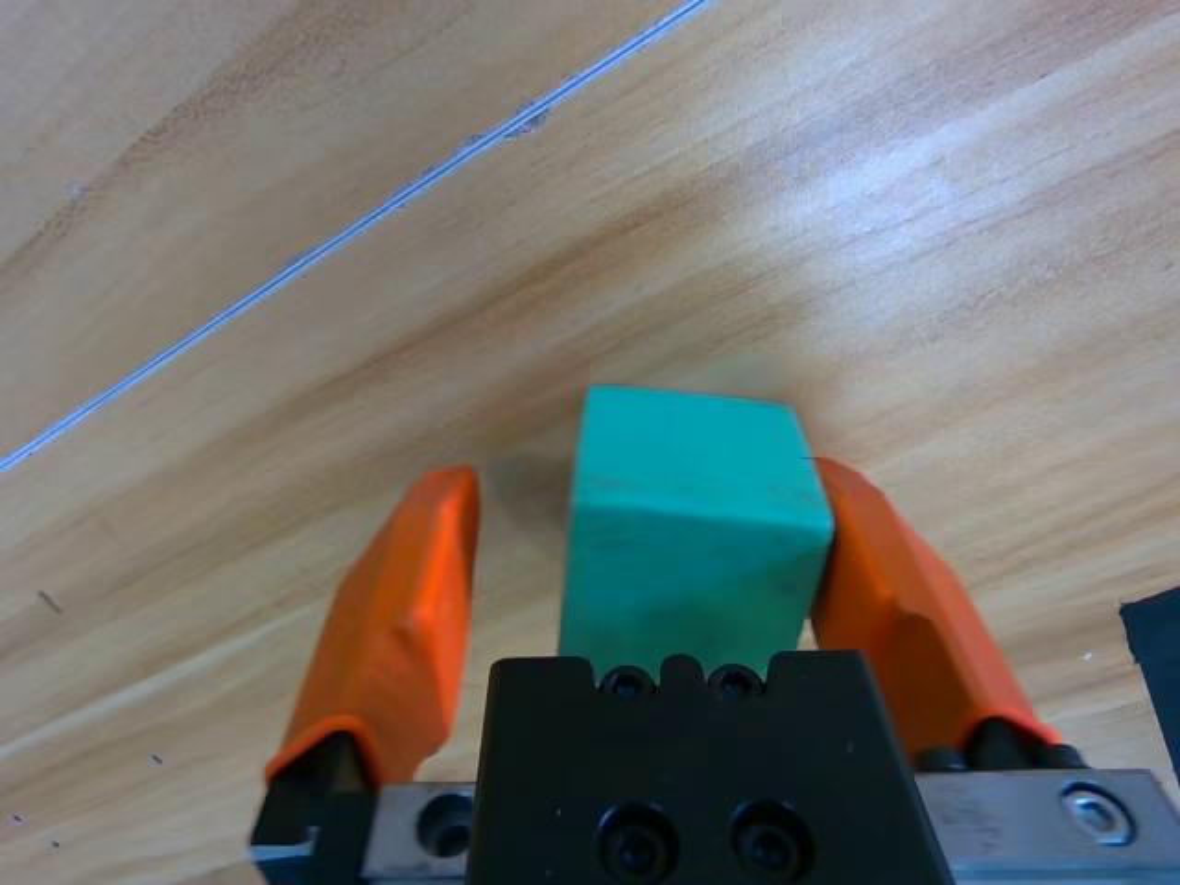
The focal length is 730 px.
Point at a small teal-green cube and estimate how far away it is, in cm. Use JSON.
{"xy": [703, 515], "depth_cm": 10.9}
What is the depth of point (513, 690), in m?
0.07
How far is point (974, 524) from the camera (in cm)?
15.5
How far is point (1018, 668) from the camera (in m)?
0.17
